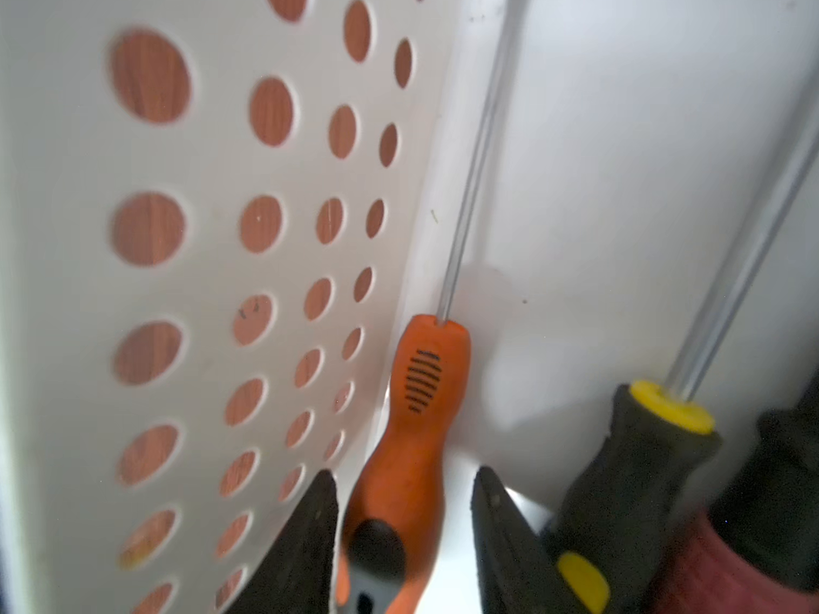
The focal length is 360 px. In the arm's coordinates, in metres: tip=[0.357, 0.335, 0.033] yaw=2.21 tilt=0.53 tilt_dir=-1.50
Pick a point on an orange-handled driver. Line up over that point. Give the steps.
Orange-handled driver: pixel (394, 511)
Going straight down, the gripper lands at: (402, 490)
Gap right in the picture ≈ 0.001 m
Gap up in the picture ≈ -0.001 m
Picture right, in the arm's axes = (cos(yaw), sin(yaw)) = (cos(2.21), sin(2.21)) = (-0.597, 0.803)
Picture up, in the arm's axes = (-sin(yaw), cos(yaw)) = (-0.803, -0.597)
Move = gap right × picture right + gap up × picture up = 0.001 × (-0.597, 0.803) + (-0.001) × (-0.803, -0.597) = (0.000, 0.001) m
Target = tip + move = (0.357, 0.335) + (0.000, 0.001) = (0.357, 0.336) m
Length of the move = √(0.000² + 0.001²) = 0.001 m
Lined up to begin with (within 0.02 m)? 0.001 < 0.02, so yes
